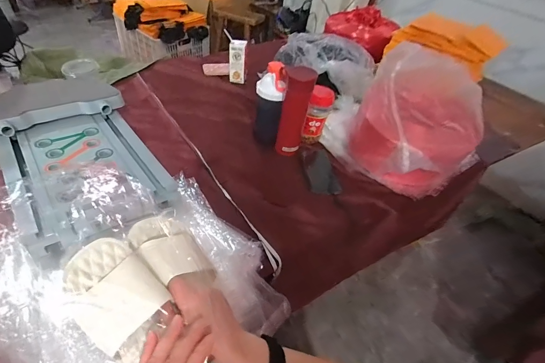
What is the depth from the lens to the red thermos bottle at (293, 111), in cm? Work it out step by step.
Edge pixels: (302, 66), (289, 156)
True size parallel to the image plane ≈ 22.8 cm
Apparent size = √((302 - 289)² + (156 - 66)²) = 91 px
Focal length ≈ 300 px
Distance from the camera = focal length × true size / apparent size = 300 × 22.8 / 91 = 75.2 cm
